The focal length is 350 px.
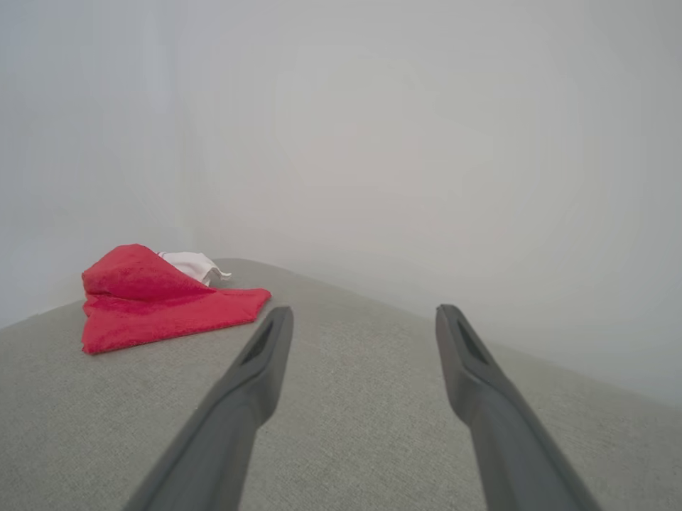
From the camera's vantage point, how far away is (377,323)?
44.6 centimetres

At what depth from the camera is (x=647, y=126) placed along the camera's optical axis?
1.285ft

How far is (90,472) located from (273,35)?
70.9cm

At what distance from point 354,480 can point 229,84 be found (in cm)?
79.2

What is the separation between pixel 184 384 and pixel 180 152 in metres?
0.80

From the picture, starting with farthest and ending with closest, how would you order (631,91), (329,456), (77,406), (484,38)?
1. (484,38)
2. (631,91)
3. (77,406)
4. (329,456)

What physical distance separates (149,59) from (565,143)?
0.94 m

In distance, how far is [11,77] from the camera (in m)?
0.69

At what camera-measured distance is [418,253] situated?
2.042ft

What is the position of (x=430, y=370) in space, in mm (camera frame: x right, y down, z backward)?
(94, 121, -363)

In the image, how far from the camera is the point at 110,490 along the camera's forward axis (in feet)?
0.84

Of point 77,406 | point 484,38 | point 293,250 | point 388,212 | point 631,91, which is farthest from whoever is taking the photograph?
point 293,250

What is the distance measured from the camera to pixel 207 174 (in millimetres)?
919

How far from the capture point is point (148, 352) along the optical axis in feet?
1.28

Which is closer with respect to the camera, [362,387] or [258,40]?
[362,387]

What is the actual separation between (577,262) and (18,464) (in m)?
0.65

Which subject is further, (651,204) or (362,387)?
(651,204)

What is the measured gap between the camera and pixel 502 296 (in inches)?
21.96

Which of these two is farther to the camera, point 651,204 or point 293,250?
point 293,250

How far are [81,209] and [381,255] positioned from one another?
0.74m

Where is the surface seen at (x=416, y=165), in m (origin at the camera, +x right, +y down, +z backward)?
(0.125, -0.149, -0.572)

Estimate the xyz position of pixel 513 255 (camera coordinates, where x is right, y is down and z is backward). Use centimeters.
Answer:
(26.6, 0.0, -52.8)

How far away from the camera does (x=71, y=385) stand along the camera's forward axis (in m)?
0.35
